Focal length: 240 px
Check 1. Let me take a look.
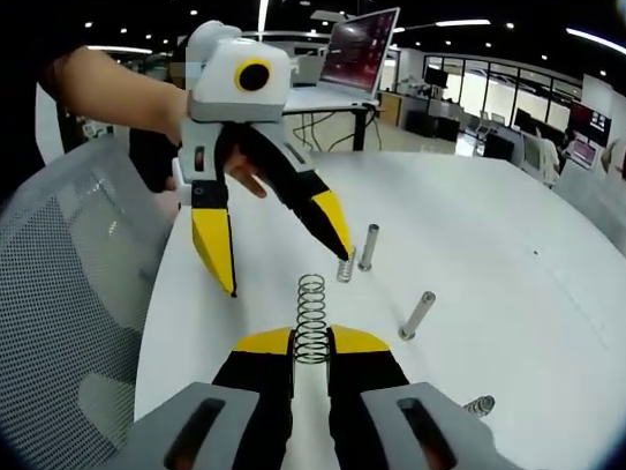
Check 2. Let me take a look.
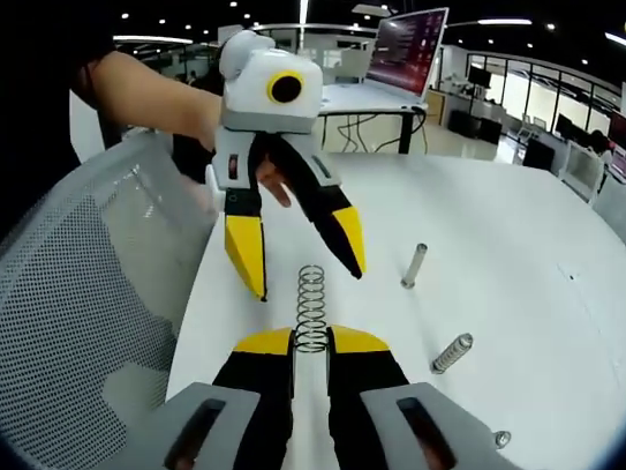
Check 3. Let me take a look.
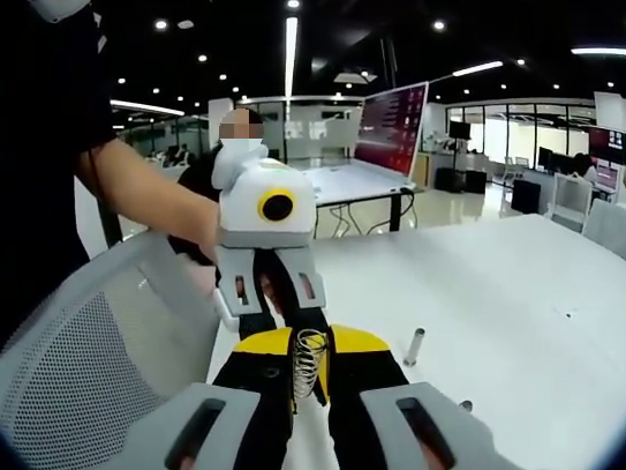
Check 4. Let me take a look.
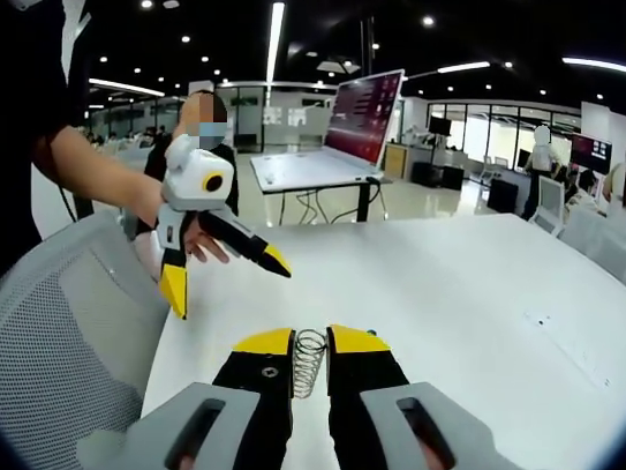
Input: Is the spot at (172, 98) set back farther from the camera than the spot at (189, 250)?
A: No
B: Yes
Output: B
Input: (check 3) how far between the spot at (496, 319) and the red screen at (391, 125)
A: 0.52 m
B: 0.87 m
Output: A
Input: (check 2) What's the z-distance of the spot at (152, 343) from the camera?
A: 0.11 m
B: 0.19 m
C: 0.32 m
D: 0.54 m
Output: B
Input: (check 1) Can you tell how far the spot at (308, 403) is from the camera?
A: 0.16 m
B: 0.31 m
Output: A
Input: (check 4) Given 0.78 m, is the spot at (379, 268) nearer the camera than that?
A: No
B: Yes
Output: B
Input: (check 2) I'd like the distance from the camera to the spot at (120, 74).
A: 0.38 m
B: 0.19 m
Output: B
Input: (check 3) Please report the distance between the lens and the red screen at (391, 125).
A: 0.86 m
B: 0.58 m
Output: B
